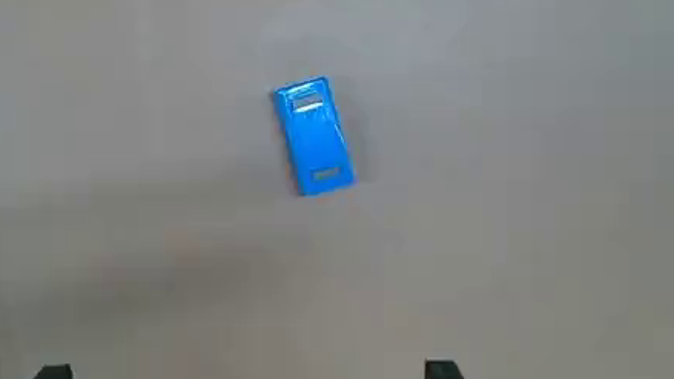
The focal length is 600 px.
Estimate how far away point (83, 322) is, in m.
0.62
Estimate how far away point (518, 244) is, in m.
0.61
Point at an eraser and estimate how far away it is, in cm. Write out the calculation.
Location: (312, 135)
Edges: (298, 81), (329, 191)
Apparent span = sqrt((329 - 298)**2 + (191 - 81)**2) = 114 px
True span ~ 10.9 cm
Distance = focal length * true span / apparent span = 600 * 10.9 / 114 = 57.4 cm
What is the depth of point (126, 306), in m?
0.62
